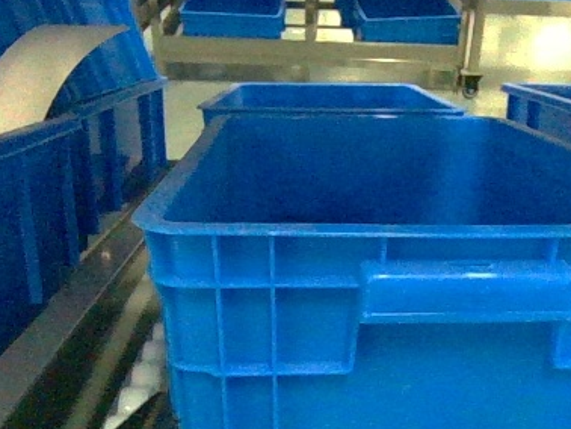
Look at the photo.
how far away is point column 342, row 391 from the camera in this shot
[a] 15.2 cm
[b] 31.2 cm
[b] 31.2 cm

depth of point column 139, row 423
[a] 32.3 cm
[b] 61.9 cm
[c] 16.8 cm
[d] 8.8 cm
[d] 8.8 cm

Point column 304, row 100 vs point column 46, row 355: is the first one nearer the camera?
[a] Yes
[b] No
[b] No

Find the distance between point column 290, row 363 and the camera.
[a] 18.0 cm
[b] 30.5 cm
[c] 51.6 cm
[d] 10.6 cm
[b] 30.5 cm

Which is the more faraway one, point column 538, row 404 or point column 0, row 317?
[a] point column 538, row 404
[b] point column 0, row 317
[b] point column 0, row 317

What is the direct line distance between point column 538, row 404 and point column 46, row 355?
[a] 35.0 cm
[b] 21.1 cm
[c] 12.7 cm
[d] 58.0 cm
[a] 35.0 cm

